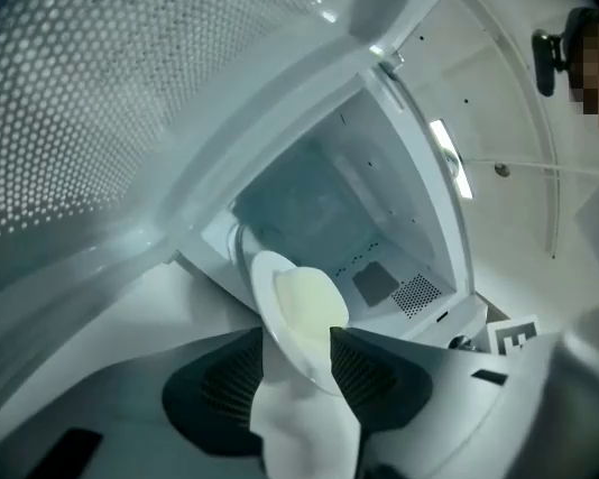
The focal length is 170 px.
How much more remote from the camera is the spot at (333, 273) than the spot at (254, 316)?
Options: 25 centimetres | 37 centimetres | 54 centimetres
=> 25 centimetres
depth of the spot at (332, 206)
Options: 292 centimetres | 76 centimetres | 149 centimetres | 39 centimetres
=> 39 centimetres
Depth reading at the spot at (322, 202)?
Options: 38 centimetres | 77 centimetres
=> 38 centimetres
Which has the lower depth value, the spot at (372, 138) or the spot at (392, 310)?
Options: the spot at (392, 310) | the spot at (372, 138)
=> the spot at (372, 138)
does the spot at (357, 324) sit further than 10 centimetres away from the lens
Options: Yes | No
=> Yes
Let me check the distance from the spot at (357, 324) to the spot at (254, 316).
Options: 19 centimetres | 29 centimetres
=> 19 centimetres
